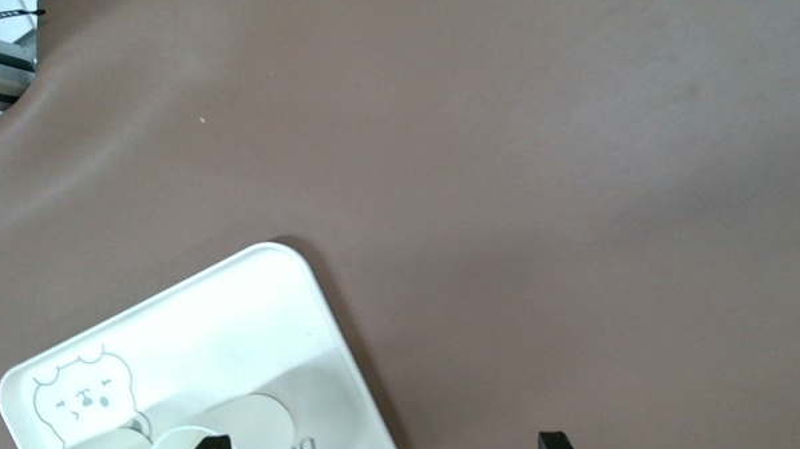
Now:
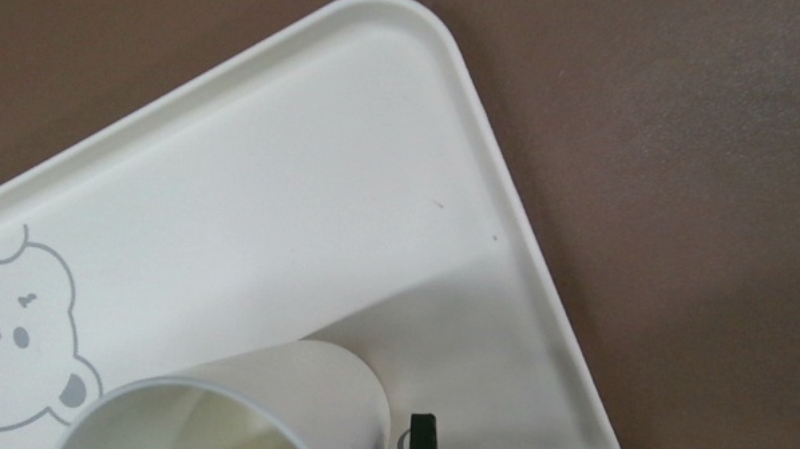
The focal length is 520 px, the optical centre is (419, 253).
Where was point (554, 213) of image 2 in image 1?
[358, 333]
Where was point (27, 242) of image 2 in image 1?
[103, 352]
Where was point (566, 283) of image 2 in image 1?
[367, 365]
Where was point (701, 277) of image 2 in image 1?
[423, 360]
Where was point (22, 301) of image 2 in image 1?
[103, 383]
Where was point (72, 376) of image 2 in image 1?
[134, 419]
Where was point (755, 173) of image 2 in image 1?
[440, 314]
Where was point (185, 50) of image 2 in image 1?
[178, 255]
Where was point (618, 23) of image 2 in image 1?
[377, 248]
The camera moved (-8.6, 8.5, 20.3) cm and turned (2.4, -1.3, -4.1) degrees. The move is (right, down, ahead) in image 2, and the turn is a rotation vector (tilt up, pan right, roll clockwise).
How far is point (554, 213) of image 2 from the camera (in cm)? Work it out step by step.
Same point in image 1: (358, 333)
Lens distortion: small
Corrected for the turn = (358, 333) rotated by (-2.4, 1.3, 4.1) degrees = (363, 351)
Shift in x = 363 - 554 = -191 px
Pixels from centre = 363 - 419 = -56 px
Depth = (focal length * move right - pixels from centre * move ahead) / shift = (520 * (-8.6) - (-56) * 20.3) / (-191) = (-4472 - (-1136.8)) / (-191) = -3335.2 / (-191) = 17.5 cm
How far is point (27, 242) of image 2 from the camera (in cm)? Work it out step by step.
Same point in image 1: (103, 352)
Lens distortion: small
Corrected for the turn = (103, 352) rotated by (-2.4, 1.3, 4.1) degrees = (110, 351)
Shift in y = 351 - 242 = 109 px
Pixels from centre = 351 - 253 = 98 px
Depth = (focal length * move down - pixels from centre * move ahead) / shift = (520 * 8.5 - 98 * 20.3) / 109 = (4420 - 1989.4) / 109 = 2430.6 / 109 = 22.3 cm
